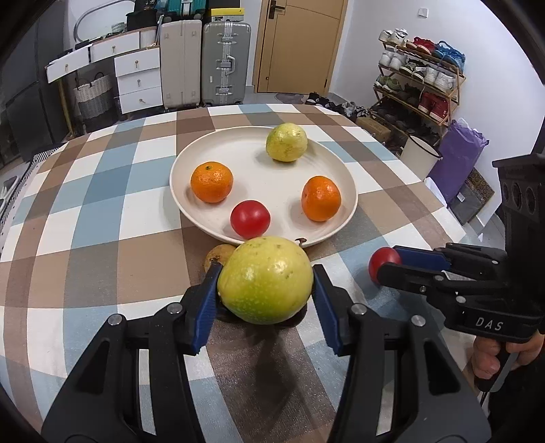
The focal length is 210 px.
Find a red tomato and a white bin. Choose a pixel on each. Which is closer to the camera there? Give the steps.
Red tomato: at (250, 217), depth ≈ 18.7 cm
White bin: at (419, 156), depth ≈ 108.9 cm
Comparison: 18.7 < 108.9
Answer: red tomato
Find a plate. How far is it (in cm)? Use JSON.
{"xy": [275, 183], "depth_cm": 26.8}
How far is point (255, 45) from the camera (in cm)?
177.3
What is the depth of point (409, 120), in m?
1.399
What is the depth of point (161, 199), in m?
0.234
